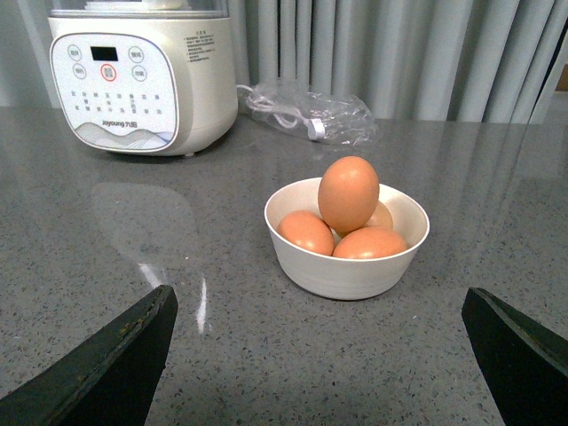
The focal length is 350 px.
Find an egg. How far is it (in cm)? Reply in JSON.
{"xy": [300, 226], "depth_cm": 25.6}
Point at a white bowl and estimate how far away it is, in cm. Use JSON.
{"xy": [330, 277], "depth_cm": 22.8}
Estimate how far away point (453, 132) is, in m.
0.595
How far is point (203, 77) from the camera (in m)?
0.421
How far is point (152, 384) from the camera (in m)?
0.088
